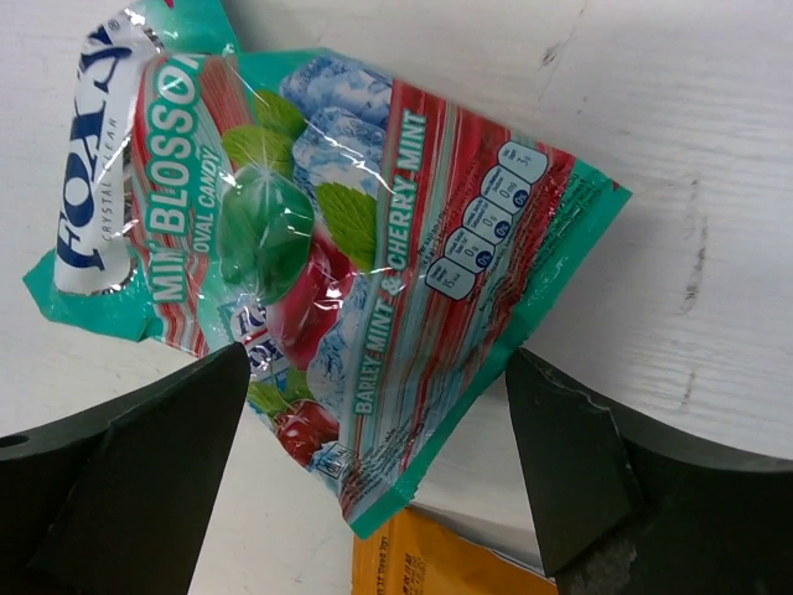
1. Please find the distance between the orange crisp bag at 414,557 and the gripper's fingertips. Reply in plain English.
Distance from the fingertips to the orange crisp bag at 414,557: 80 mm.
2. In a straight line, how far is the teal packet at 315,211 from the fingertips? Reply in plain English.
Straight-line range from the fingertips to the teal packet at 315,211: 50 mm.
